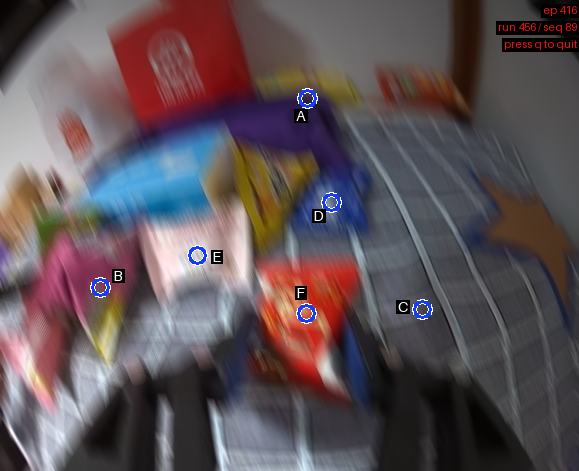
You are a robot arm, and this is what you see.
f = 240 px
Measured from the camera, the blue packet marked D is 16.1 centimetres away.
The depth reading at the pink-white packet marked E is 13.7 centimetres.
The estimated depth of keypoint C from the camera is 10.9 centimetres.
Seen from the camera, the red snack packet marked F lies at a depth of 9.9 centimetres.
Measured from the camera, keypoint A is 31.3 centimetres away.
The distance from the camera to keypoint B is 11.6 centimetres.
